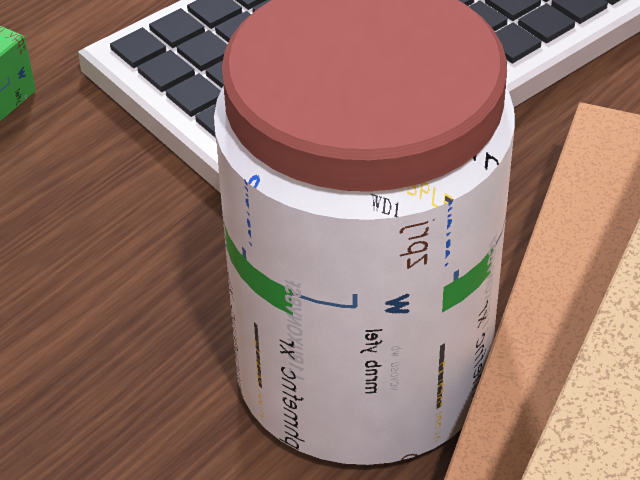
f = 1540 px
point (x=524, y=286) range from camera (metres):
0.489
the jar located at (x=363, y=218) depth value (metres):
0.402
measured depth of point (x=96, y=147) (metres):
0.593
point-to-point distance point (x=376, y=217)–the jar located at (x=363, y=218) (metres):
0.003
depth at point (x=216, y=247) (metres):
0.554
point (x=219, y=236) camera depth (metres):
0.558
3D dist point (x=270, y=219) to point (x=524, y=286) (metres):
0.111
